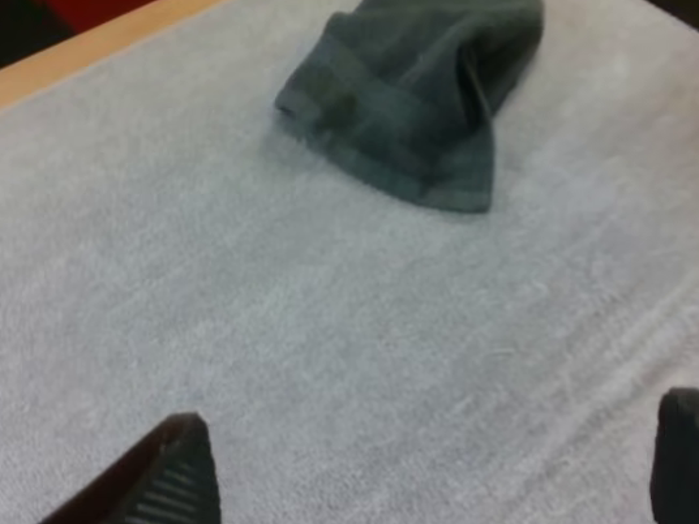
Question: I'm trying to tell which is farther from the camera, the point at (x=535, y=142) or the point at (x=427, y=290).
Options: the point at (x=427, y=290) | the point at (x=535, y=142)
Answer: the point at (x=535, y=142)

Question: Find which of the point at (x=3, y=378) and the point at (x=157, y=155) lies farther from the camera.
Options: the point at (x=157, y=155) | the point at (x=3, y=378)
Answer: the point at (x=157, y=155)

Question: Depth-wise, the point at (x=7, y=445) or the point at (x=129, y=266): which comes first?
Options: the point at (x=7, y=445) | the point at (x=129, y=266)
Answer: the point at (x=7, y=445)

Question: the camera and the point at (x=540, y=317) less than 67 centimetres apart?
Options: Yes | No
Answer: Yes

Question: I need the actual distance from the point at (x=7, y=445) to the point at (x=129, y=266), not the on-screen one.
Options: 8.7 centimetres | 12.8 centimetres
Answer: 12.8 centimetres

